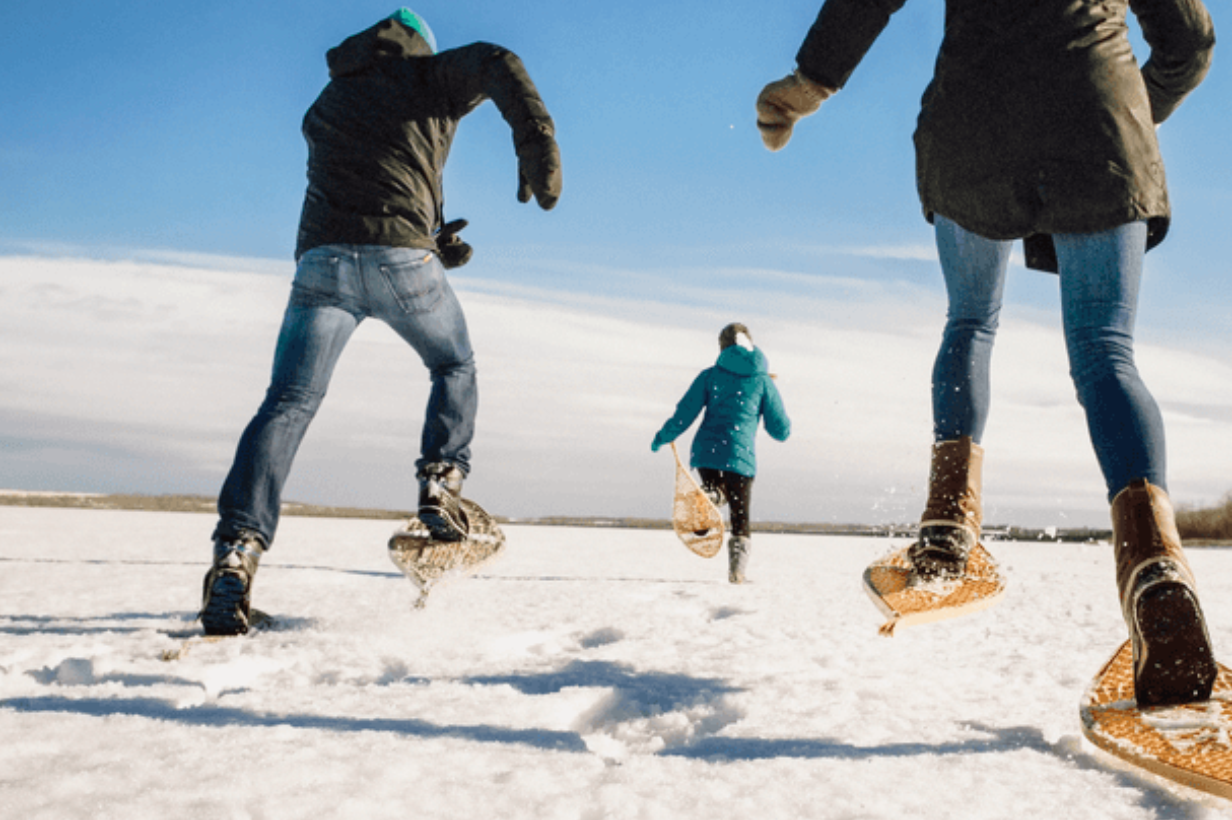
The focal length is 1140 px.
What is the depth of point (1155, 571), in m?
1.617
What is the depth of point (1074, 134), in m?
1.831
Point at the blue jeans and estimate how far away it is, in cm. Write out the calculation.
Pixel: (319, 352)
Edge pixels: (216, 534), (439, 262)
Size in pixels = √((439 − 216)² + (534 − 262)²) = 352 px
Real size ≈ 89.7 cm
Depth = focal length × real size ÷ size in pixels = 1140 × 89.7 ÷ 352 = 290.5 cm
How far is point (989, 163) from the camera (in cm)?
191.4
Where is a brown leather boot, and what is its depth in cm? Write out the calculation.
Pixel: (1159, 601)
Edge pixels: (1135, 482), (1182, 703)
Size in pixels = √((1182 − 1135)² + (703 − 482)²) = 226 px
Real size ≈ 32.0 cm
Depth = focal length × real size ÷ size in pixels = 1140 × 32.0 ÷ 226 = 161.4 cm
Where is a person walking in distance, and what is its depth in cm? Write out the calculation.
Pixel: (376, 270)
Edge pixels: (242, 630), (449, 51)
Size in pixels = √((449 − 242)² + (630 − 51)²) = 615 px
Real size ≈ 160.5 cm
Depth = focal length × real size ÷ size in pixels = 1140 × 160.5 ÷ 615 = 297.5 cm
